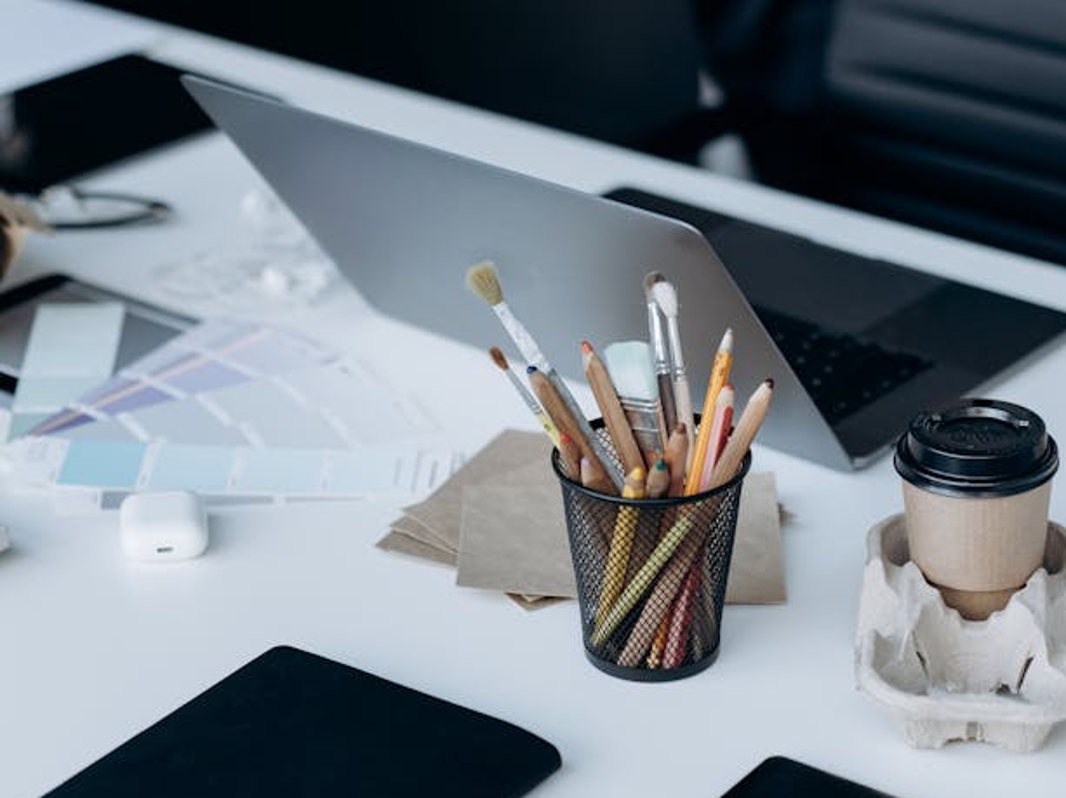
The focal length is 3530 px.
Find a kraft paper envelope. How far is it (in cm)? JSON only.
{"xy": [545, 555], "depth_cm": 137.1}
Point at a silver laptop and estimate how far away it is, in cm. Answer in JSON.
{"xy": [607, 254], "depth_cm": 139.7}
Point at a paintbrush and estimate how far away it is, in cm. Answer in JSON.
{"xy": [536, 362], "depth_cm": 128.1}
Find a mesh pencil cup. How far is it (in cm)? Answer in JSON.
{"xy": [649, 576], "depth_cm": 127.4}
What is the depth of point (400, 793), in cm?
122.2
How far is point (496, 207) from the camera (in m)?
1.44
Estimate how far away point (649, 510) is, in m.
1.25
